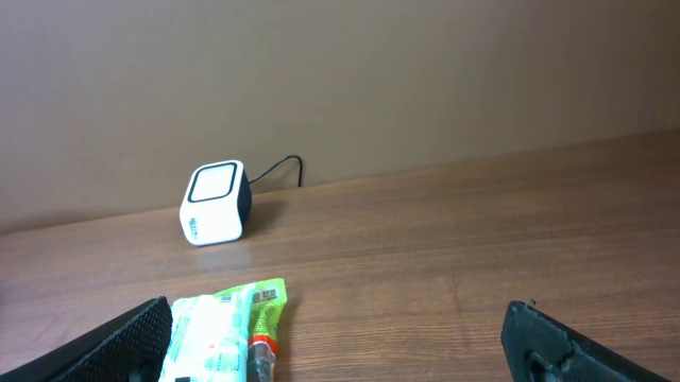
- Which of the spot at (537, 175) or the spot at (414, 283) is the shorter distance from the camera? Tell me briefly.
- The spot at (414, 283), by the look of it.
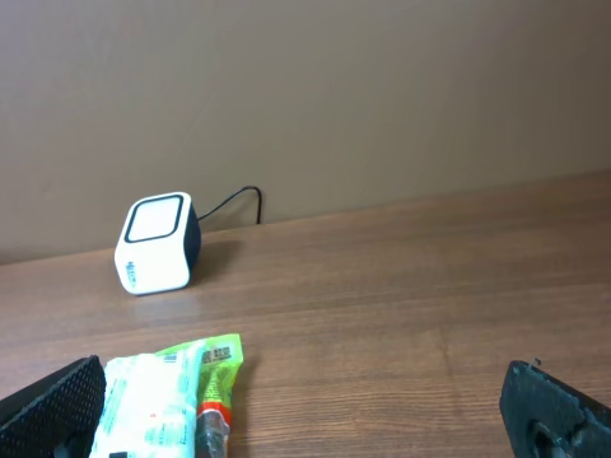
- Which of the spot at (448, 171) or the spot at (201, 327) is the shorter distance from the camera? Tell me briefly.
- The spot at (201, 327), by the look of it.
